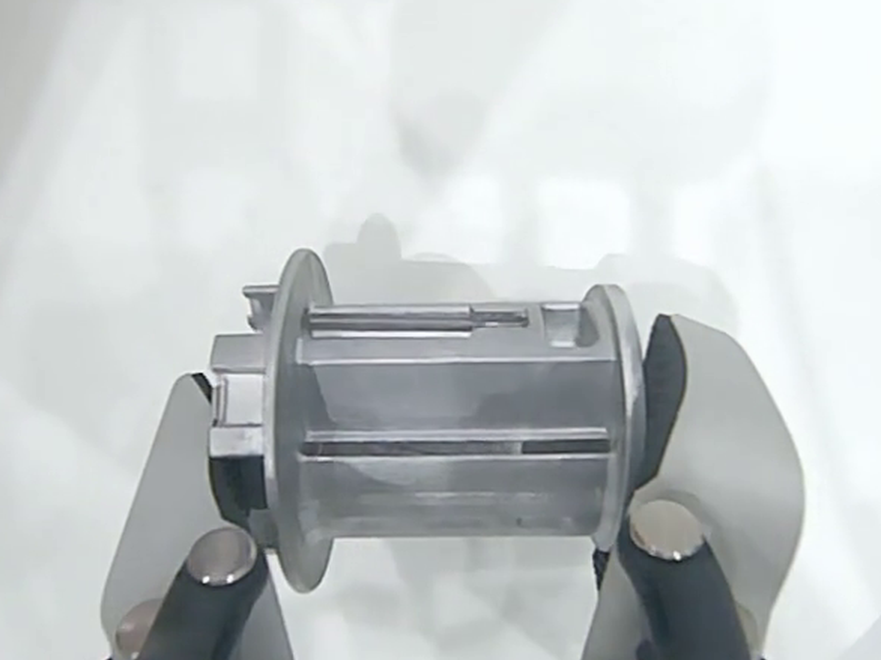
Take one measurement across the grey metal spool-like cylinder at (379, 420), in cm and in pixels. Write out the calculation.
Physical span ~ 6.1 cm
Edges: (214, 418), (643, 425)
Apparent span = sqrt((643 - 214)**2 + (425 - 418)**2) = 429 px
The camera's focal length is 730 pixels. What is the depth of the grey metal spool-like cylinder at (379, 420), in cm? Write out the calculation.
Depth = focal length * physical span / apparent span = 730 * 6.1 / 429 = 10.4 cm
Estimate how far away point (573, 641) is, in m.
0.160
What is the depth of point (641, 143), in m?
0.136
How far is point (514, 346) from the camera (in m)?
0.107
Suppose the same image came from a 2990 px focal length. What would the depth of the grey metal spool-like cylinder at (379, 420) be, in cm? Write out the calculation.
Depth = focal length * physical span / apparent span = 2990 * 6.1 / 429 = 42.5 cm
